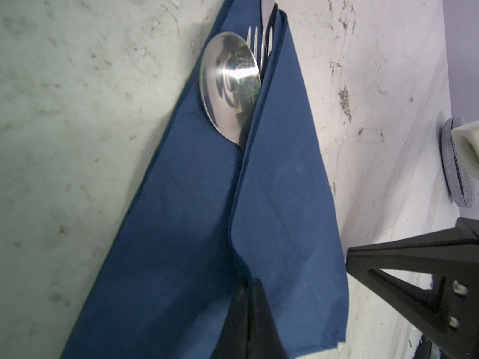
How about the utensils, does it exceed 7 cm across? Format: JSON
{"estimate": false}
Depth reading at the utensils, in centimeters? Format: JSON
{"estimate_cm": 10.2}
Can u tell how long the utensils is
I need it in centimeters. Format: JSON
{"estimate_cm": 4.8}
